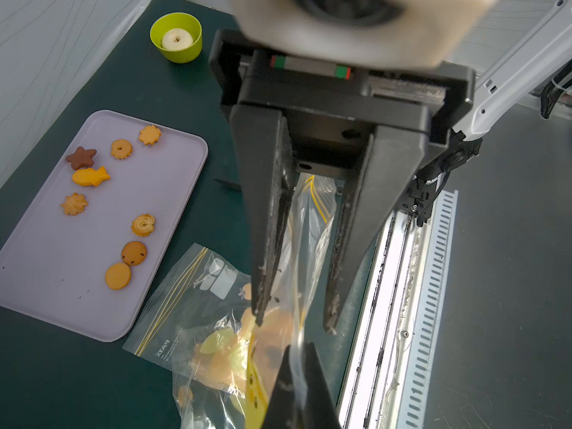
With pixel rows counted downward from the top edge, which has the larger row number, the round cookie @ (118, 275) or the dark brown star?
the round cookie
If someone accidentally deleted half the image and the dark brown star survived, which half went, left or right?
right
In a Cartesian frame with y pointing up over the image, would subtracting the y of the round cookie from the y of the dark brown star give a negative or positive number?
positive
